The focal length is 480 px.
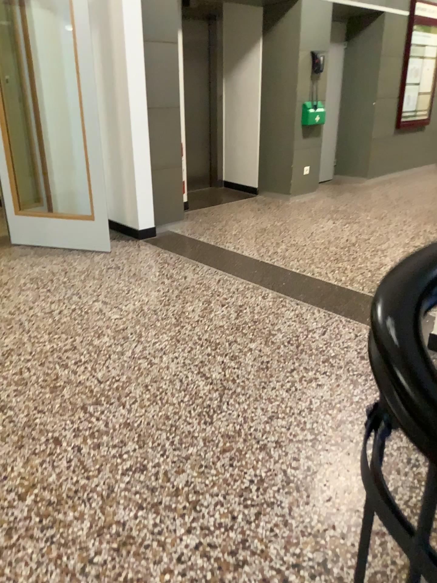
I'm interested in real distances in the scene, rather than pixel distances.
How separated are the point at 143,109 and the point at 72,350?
92.9 inches

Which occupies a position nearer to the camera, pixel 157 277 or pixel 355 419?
pixel 355 419

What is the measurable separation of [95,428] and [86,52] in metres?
2.76

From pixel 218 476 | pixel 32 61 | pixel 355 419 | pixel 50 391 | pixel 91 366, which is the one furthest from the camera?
pixel 32 61

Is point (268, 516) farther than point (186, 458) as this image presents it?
No

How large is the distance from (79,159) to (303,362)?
2.39m

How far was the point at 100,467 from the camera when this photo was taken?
1.75 m

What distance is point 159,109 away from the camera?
13.6 ft

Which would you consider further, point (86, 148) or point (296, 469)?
point (86, 148)

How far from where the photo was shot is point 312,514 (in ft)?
5.06

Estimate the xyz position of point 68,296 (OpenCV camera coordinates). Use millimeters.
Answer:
(-982, 72, 3174)

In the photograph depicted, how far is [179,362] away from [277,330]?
0.62 meters

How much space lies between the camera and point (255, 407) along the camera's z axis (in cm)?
206

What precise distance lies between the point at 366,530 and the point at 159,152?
12.9 feet

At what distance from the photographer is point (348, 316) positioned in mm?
2857

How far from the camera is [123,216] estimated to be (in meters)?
4.34

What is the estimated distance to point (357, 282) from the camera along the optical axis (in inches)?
131

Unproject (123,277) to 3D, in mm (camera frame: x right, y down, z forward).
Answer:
(-681, -52, 3471)

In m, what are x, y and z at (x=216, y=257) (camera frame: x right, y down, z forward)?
(-0.01, -0.22, 3.87)

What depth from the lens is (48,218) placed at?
401 centimetres

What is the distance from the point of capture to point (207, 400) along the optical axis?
2115 mm

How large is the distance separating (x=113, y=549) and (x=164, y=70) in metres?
3.70

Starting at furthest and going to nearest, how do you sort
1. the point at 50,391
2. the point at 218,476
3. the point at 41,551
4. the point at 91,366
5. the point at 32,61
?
the point at 32,61 > the point at 91,366 > the point at 50,391 > the point at 218,476 > the point at 41,551
